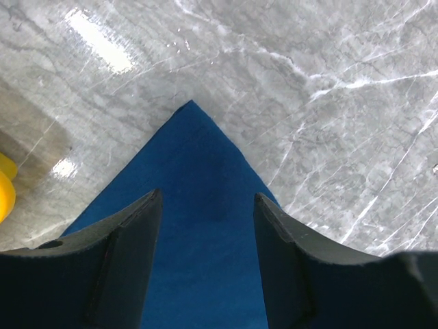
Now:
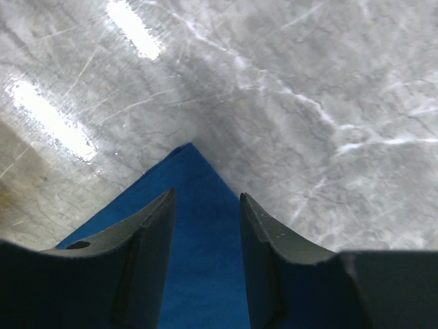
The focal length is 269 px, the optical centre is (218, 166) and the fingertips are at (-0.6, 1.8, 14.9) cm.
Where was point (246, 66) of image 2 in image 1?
[227, 33]
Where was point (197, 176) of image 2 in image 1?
[201, 128]
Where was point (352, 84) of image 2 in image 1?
[314, 40]
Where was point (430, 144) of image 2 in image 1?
[384, 85]
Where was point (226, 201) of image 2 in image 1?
[226, 150]
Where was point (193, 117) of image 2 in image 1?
[189, 80]
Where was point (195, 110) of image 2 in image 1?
[190, 73]
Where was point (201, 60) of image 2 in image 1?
[190, 31]
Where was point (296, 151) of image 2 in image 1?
[277, 101]
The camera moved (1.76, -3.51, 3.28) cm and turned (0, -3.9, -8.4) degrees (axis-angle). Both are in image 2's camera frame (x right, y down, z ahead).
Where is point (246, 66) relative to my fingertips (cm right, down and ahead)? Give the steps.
Same point in image 1: (227, 33)
Lens distortion: small
With the camera's turn undone = (227, 33) rotated by (0, 3.9, 8.4) degrees = (265, 36)
Shift in y = 36 - 66 = -30 px
Pixels from centre = 36 - 166 = -130 px
Depth = (focal length * move down - pixels from centre * move ahead) / shift = (269 * (-3.51) - (-130) * 3.28) / (-30) = (-944.19 - (-426.4)) / (-30) = -517.79 / (-30) = 17.3 cm
Right of the camera = (x - centre x) * depth / focal length = (246 - 218) * 17.3 / 269 = 1.8 cm
Down from the camera = (y - centre y) * depth / focal length = (66 - 166) * 17.3 / 269 = -6.4 cm
From the fingertips = (right, down, depth) - fingertips = (1.8, -6.4, 17.3) - (-0.6, 1.8, 14.9) = (2.4, -8.2, 2.4) cm
Is that point where the fingertips would close? no
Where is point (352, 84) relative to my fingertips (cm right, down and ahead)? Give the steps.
Same point in image 1: (314, 40)
Lens distortion: small
With the camera's turn undone = (314, 40) rotated by (0, 3.9, 8.4) degrees = (353, 53)
Shift in y = 53 - 84 = -31 px
Pixels from centre = 53 - 166 = -113 px
Depth = (focal length * move down - pixels from centre * move ahead) / shift = (269 * (-3.51) - (-113) * 3.28) / (-31) = (-944.19 - (-370.64)) / (-31) = -573.55 / (-31) = 18.5 cm
Right of the camera = (x - centre x) * depth / focal length = (352 - 218) * 18.5 / 269 = 9.2 cm
Down from the camera = (y - centre y) * depth / focal length = (84 - 166) * 18.5 / 269 = -5.6 cm
From the fingertips = (right, down, depth) - fingertips = (9.2, -5.6, 18.5) - (-0.6, 1.8, 14.9) = (9.8, -7.4, 3.6) cm
Is that point where the fingertips would close? no
